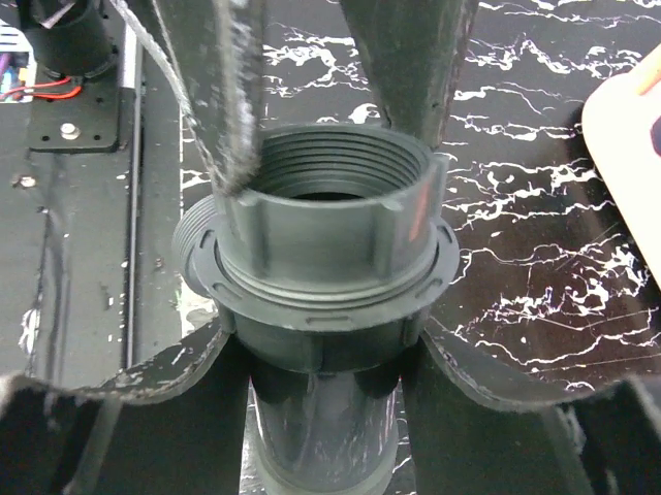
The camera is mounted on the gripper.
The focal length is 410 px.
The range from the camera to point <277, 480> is 13.6cm.
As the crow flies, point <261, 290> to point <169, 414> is 3.4cm.
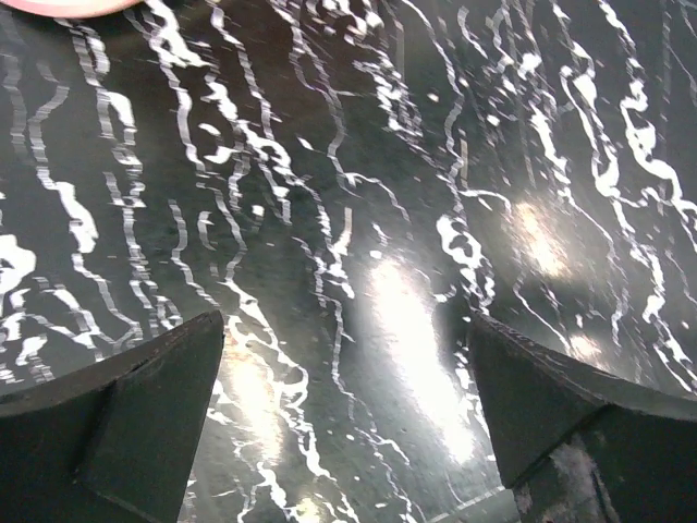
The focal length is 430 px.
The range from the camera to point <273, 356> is 30.1cm.
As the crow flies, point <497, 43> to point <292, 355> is 28.1cm.
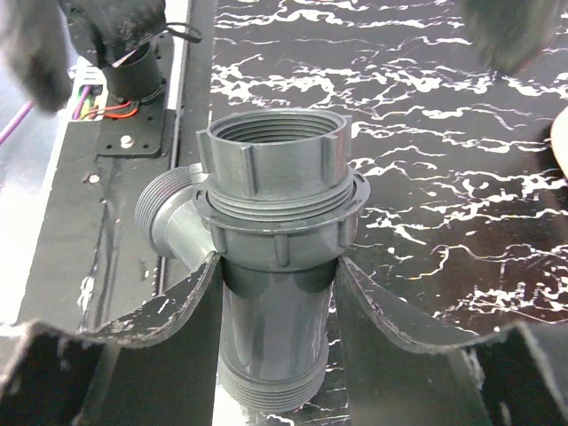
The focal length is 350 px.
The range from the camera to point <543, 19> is 7.3cm.
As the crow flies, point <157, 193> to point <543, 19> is 16.9cm.
